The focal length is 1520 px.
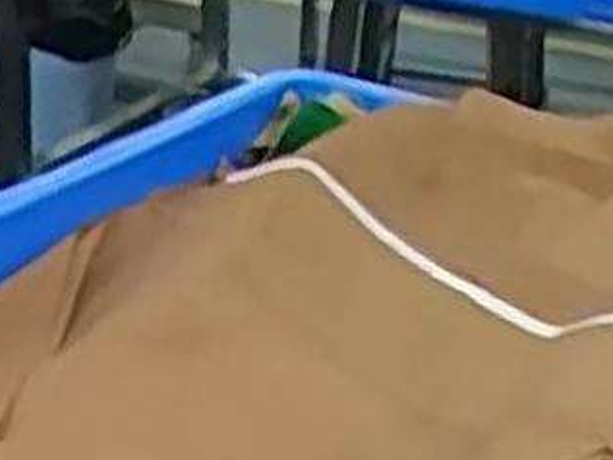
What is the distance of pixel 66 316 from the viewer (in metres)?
0.753

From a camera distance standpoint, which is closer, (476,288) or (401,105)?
(476,288)

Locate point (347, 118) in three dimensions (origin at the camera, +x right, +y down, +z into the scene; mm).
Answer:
(24, -66, 909)

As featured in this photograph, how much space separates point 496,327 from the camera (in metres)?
0.698

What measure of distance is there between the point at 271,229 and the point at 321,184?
3.7 centimetres

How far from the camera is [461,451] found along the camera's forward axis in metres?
0.597

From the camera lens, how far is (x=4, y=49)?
1911mm

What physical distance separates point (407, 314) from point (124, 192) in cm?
18.2

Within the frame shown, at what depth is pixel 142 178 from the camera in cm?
83.1

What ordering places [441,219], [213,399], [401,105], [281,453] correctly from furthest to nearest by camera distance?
1. [401,105]
2. [441,219]
3. [213,399]
4. [281,453]

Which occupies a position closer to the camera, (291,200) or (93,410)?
(93,410)

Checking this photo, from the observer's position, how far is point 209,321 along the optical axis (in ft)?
2.443

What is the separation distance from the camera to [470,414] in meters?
0.626

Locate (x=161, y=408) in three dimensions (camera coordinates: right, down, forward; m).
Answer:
(-0.061, 0.076, 0.680)

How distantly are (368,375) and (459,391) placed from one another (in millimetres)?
53

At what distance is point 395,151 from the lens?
0.819 m

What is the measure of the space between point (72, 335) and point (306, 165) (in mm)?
163

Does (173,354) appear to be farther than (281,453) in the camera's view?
Yes

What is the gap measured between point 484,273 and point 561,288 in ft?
0.128

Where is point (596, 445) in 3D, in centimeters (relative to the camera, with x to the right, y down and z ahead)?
(9.7, 7.3, 51.1)

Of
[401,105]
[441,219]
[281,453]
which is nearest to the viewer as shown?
[281,453]

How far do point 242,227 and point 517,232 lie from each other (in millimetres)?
147

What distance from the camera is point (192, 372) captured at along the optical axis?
709mm
